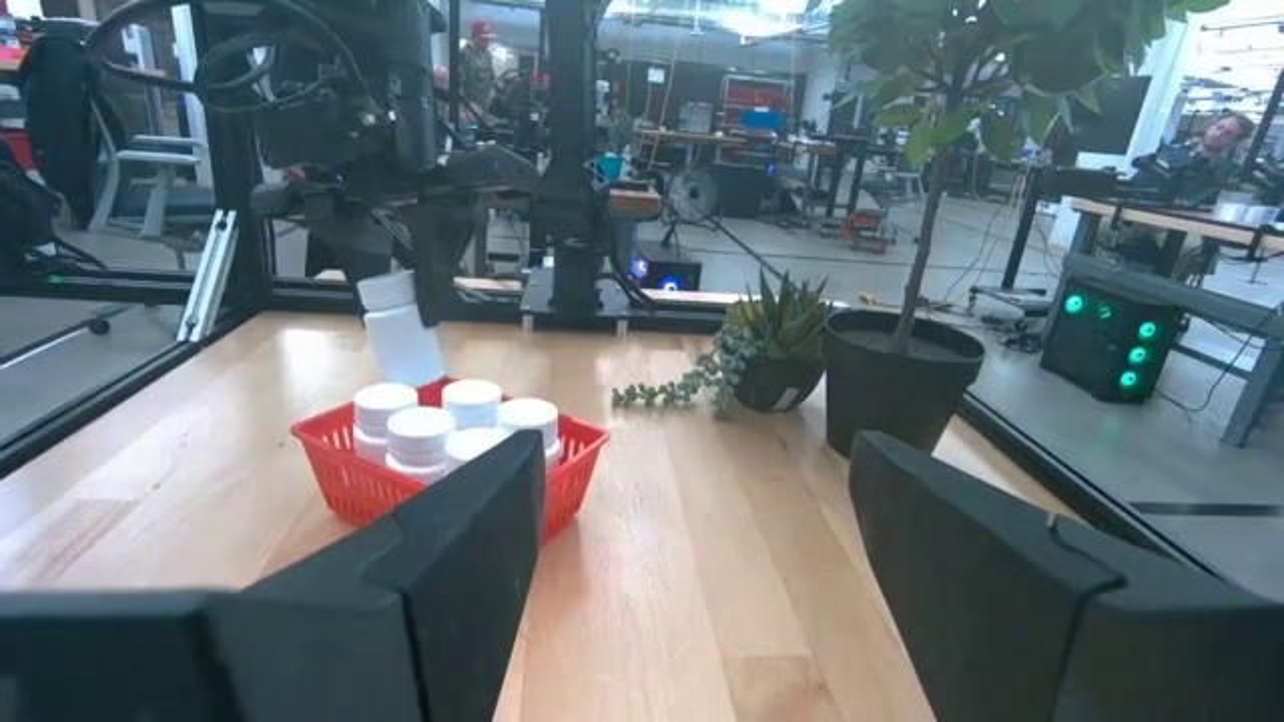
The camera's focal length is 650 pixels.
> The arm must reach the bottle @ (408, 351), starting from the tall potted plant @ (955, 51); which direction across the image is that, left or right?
left
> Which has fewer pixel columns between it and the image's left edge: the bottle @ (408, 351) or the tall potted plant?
the bottle
